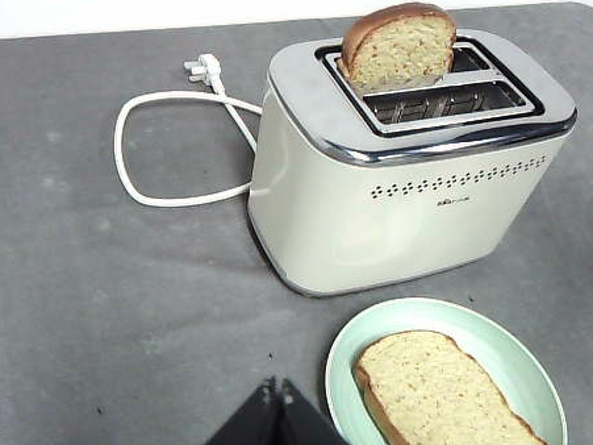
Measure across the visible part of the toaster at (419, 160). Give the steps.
Physical size ≈ 25.2 cm
Endpoints: (253, 171), (556, 152)
Size in the image = √((556 − 253)² + (171 − 152)²) = 304 px
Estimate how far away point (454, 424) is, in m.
0.460
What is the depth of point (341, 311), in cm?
55.3
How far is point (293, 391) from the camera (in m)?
0.128
